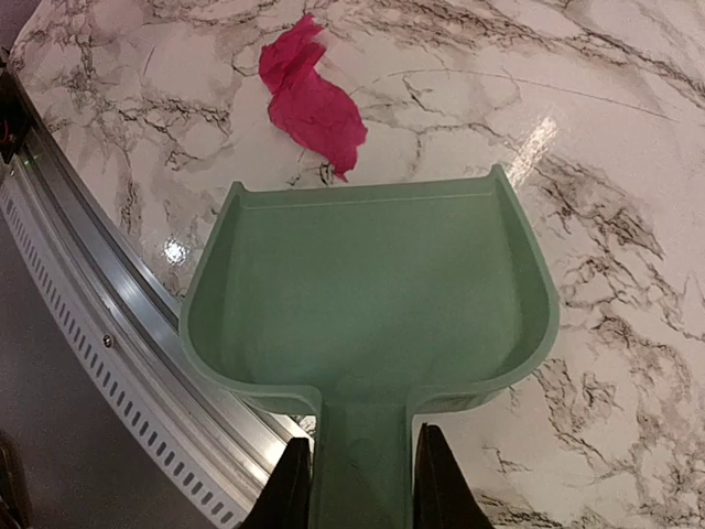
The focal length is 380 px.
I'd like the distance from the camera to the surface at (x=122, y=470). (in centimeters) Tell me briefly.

Depth: 26.1 cm.

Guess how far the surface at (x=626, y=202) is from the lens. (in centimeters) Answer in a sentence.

The surface at (x=626, y=202) sits about 16.9 cm away.

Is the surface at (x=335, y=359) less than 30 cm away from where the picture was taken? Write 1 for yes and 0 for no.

1

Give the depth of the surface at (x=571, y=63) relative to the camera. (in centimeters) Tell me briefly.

17.9 cm from the camera.

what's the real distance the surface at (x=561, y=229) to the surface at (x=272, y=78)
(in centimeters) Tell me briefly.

About 19.7 cm, straight-line.

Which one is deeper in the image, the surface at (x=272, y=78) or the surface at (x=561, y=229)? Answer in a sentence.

The surface at (x=272, y=78) is further away.

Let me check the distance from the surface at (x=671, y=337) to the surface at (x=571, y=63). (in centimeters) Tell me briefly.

About 17.2 cm apart.

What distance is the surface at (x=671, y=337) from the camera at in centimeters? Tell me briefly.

Depth: 15.7 cm.

